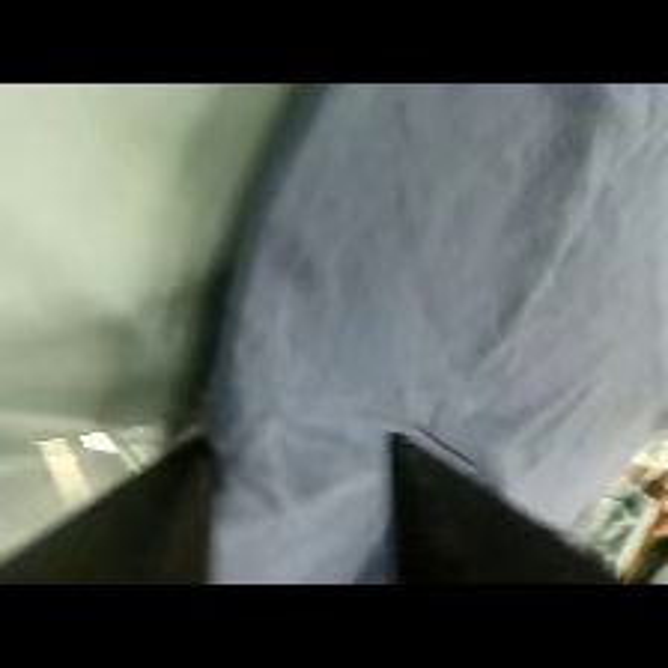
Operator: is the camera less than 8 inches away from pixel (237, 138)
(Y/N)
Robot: Y
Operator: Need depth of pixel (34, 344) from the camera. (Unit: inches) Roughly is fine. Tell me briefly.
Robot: I'd say 5 inches.
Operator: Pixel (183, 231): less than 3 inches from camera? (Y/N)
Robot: N
